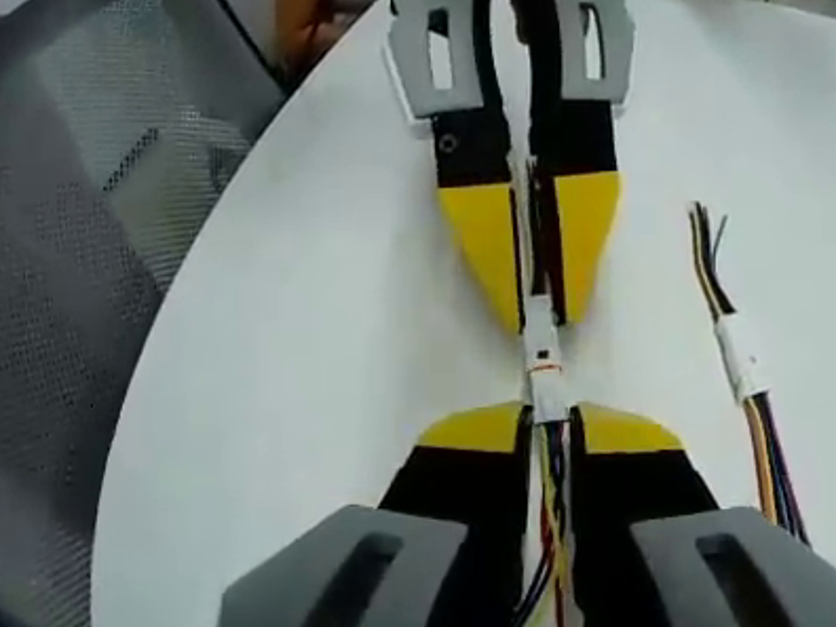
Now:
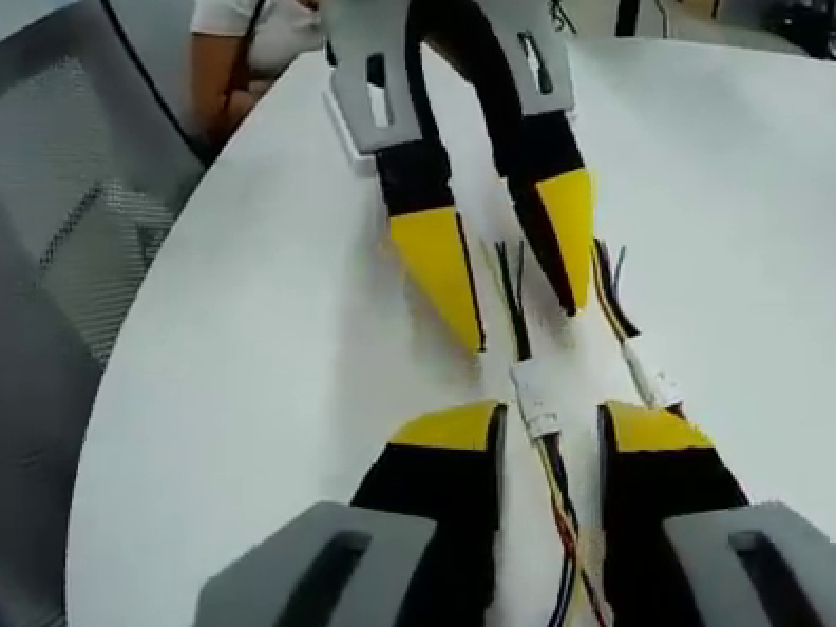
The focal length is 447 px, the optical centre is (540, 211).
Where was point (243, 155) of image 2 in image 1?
[319, 94]
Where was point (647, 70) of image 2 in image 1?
[745, 34]
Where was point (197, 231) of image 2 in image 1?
[263, 171]
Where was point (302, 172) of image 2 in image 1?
[379, 114]
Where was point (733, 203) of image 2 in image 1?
[825, 193]
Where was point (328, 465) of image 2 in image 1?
[374, 432]
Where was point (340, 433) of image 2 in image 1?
[392, 400]
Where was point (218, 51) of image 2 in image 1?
out of view
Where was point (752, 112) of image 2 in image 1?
out of view
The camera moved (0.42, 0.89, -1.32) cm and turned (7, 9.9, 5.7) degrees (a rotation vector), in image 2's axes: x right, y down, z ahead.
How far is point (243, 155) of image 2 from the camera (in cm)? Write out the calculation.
Match in image 1: (319, 94)
Lens distortion: too large to triangulate
Depth by eye ≈ 28.3 cm
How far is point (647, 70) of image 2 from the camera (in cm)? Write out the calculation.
Match in image 1: (745, 34)
Lens distortion: too large to triangulate
Depth by eye ≈ 46.1 cm
